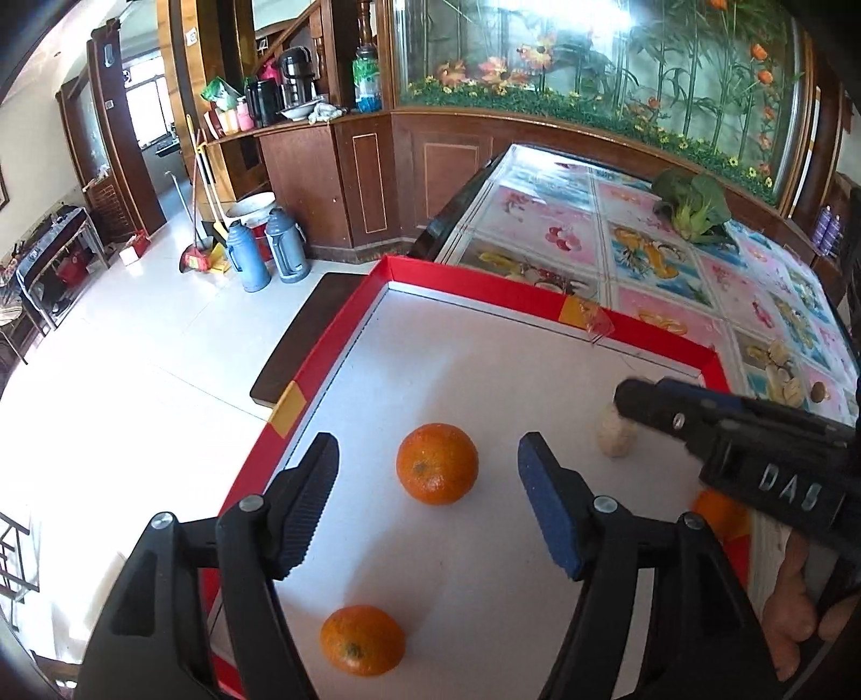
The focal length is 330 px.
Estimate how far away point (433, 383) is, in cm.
18.4
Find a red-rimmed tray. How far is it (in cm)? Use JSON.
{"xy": [485, 286], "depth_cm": 21.0}
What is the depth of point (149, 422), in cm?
97.9
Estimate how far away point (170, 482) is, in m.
0.837
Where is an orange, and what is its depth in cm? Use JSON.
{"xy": [437, 463], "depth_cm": 12.4}
